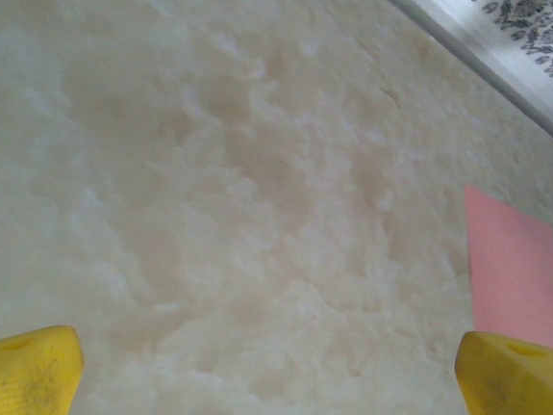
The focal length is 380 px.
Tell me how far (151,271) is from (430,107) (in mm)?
323

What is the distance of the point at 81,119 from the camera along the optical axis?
0.193 metres

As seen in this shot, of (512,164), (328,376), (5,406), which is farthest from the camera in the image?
(512,164)

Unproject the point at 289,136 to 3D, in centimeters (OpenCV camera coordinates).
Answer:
(1.0, -5.1, 27.2)

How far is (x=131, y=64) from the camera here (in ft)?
0.708

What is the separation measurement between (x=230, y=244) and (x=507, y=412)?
0.167 meters

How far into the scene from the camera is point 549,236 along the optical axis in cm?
47.8

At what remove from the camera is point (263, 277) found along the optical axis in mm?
233

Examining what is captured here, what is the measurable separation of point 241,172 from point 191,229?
5.1cm

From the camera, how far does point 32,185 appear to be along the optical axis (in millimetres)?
174

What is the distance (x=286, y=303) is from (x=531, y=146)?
1.484 feet

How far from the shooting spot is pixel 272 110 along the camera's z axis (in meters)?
0.268

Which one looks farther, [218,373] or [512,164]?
[512,164]

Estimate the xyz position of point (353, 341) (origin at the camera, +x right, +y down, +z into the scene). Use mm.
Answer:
(53, 92, 261)

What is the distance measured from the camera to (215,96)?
9.59 inches

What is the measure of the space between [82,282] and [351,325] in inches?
6.89

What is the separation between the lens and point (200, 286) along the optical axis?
0.685ft

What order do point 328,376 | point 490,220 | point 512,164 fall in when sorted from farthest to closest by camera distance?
point 512,164 > point 490,220 > point 328,376

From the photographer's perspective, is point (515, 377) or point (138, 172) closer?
point (515, 377)

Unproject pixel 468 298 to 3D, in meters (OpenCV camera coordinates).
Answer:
(0.177, 0.083, 0.350)

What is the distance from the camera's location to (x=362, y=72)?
337 millimetres

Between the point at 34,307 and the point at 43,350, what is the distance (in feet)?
0.342
